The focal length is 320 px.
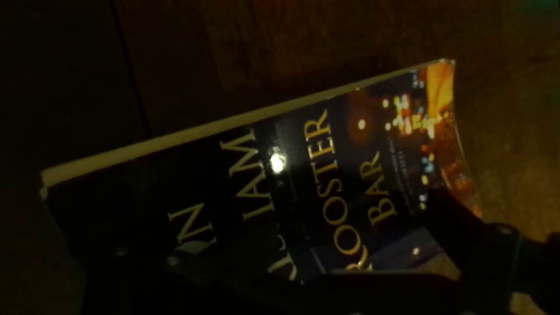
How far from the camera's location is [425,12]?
0.210 meters

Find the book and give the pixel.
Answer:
(302, 187)

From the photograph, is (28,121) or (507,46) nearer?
(28,121)

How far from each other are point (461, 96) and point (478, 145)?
37mm

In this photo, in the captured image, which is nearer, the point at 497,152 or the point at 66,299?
the point at 66,299

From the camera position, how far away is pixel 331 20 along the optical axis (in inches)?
7.30

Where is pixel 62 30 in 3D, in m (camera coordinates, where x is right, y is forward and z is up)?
(-0.095, 0.139, 0.056)

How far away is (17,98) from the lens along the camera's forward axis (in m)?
0.133

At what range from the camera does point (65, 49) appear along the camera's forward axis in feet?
0.457

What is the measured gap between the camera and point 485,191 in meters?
0.228

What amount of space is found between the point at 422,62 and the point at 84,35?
0.629 feet

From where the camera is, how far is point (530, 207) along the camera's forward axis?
244mm

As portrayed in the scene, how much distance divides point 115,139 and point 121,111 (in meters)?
0.013

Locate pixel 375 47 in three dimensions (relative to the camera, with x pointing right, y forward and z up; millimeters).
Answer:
(57, 195, 68)

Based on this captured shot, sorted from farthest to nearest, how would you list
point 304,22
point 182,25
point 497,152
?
1. point 497,152
2. point 304,22
3. point 182,25

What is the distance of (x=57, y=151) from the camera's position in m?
0.138

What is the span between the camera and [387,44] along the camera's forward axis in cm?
19.9

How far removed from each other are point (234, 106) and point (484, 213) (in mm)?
190
